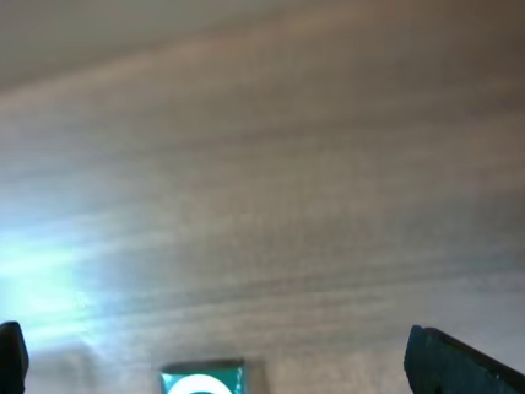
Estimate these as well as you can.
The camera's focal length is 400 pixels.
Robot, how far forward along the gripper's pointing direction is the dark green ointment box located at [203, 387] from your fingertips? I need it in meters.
The dark green ointment box located at [203, 387]: 0.138 m.

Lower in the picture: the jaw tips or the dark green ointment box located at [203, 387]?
The dark green ointment box located at [203, 387] is lower in the picture.

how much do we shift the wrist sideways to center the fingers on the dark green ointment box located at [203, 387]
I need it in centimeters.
It comes to 1.8 cm to the left.

